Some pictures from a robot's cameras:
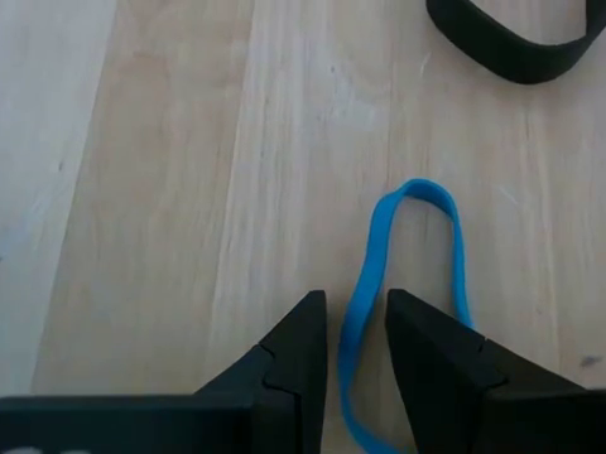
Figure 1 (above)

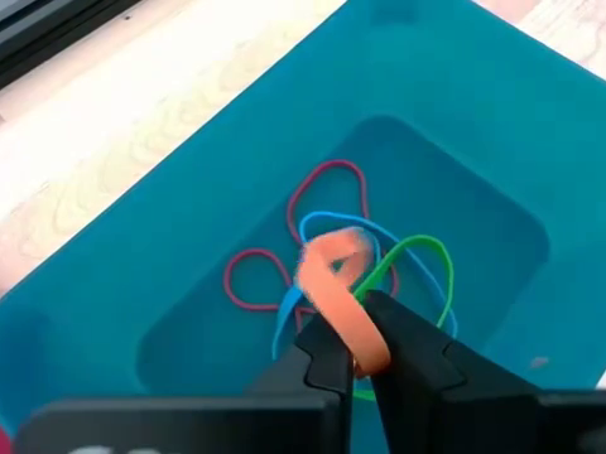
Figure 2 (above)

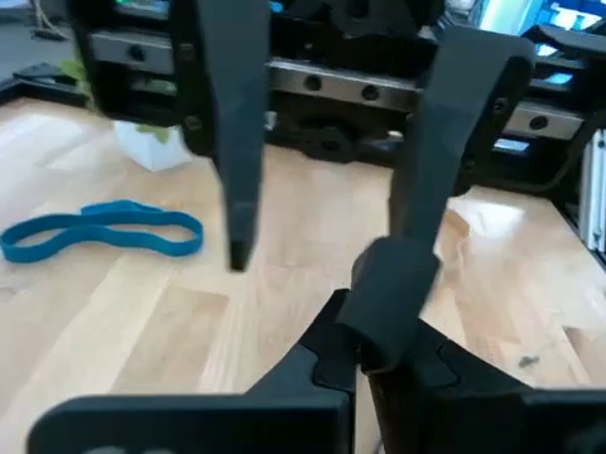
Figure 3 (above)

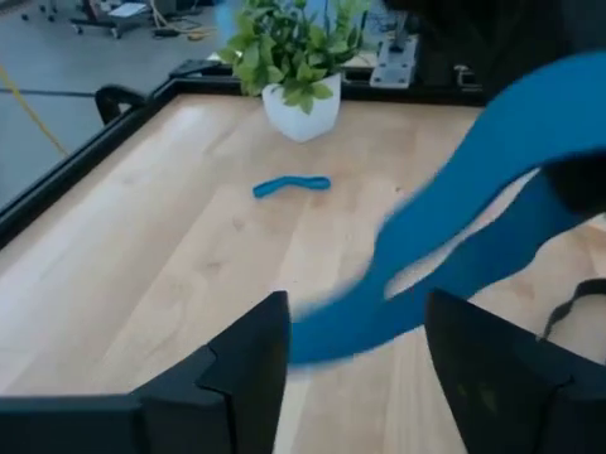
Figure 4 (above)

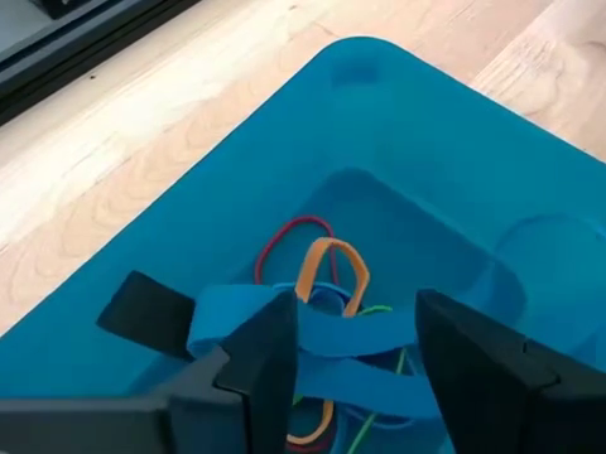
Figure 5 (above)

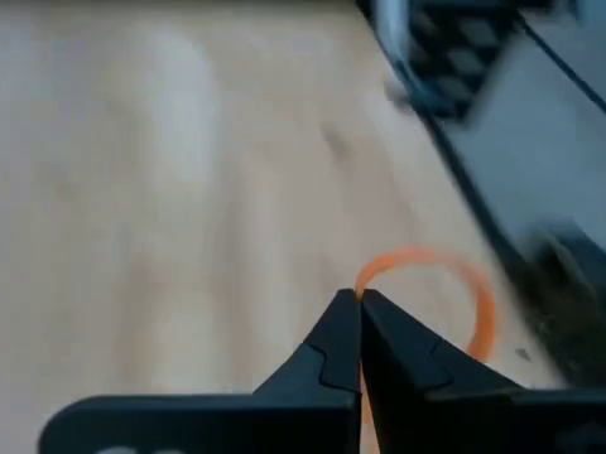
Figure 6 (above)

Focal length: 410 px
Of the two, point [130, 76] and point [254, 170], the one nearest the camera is point [254, 170].
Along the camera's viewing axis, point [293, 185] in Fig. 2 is 18.5 cm out.
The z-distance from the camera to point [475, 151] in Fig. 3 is 13.7 cm.
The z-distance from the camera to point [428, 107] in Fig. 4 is 50.3 cm.
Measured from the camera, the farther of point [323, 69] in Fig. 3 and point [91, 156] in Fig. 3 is point [91, 156] in Fig. 3.
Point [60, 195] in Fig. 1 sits 11.2 cm from the camera.
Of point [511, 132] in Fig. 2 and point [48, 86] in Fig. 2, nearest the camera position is point [511, 132] in Fig. 2.
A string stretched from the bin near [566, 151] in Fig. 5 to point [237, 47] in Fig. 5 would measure 18.1 cm.
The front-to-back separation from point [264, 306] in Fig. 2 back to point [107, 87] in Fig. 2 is 4.4 cm.
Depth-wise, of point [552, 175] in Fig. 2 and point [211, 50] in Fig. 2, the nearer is point [552, 175] in Fig. 2.
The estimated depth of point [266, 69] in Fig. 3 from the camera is 11.0 cm.
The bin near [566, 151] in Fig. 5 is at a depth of 12.6 cm.
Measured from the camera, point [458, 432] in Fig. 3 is 4.9 cm away.
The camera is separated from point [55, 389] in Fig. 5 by 12.9 cm.
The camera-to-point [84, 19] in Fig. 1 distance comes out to 12.3 cm.
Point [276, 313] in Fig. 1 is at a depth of 9.9 cm.
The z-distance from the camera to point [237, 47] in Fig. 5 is 23.6 cm.
